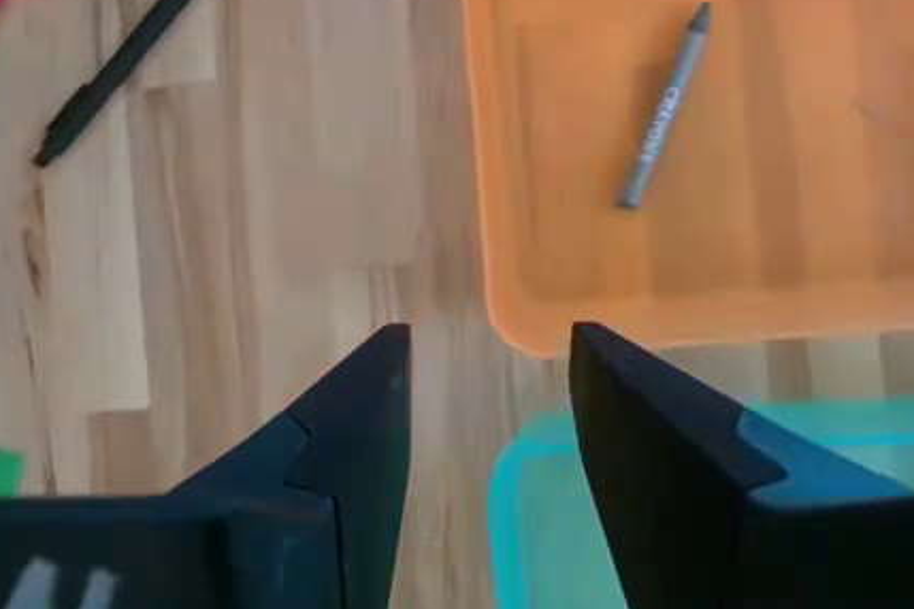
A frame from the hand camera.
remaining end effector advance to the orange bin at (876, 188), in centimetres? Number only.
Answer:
16.9
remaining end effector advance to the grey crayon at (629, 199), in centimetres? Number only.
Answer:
17.1
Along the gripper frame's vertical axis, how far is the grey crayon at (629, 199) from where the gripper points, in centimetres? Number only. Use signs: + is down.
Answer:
2.9
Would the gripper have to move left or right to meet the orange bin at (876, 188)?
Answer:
right
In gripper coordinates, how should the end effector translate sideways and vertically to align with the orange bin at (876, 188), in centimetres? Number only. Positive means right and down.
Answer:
16.7, 2.4
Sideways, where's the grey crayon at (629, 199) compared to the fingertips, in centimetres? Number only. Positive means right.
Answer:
6.8
